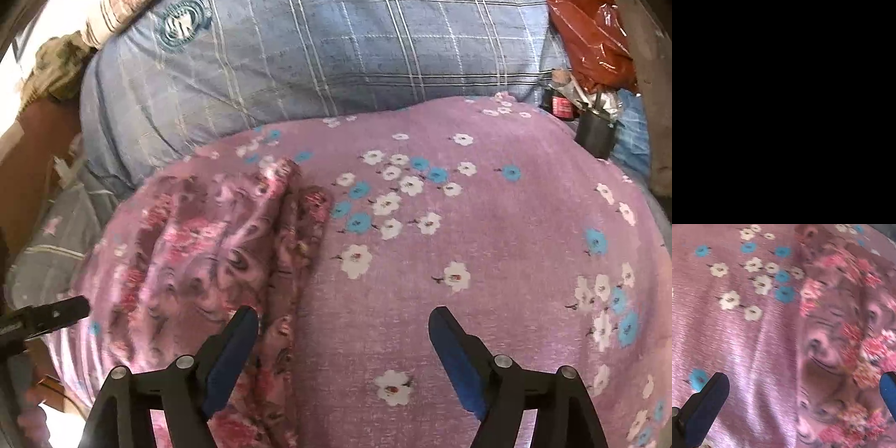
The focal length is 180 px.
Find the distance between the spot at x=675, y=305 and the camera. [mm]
159

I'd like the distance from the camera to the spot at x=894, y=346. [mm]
163

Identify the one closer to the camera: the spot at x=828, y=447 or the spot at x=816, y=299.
spot at x=828, y=447

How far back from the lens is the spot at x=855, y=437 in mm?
140

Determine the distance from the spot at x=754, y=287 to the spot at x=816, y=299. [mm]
70

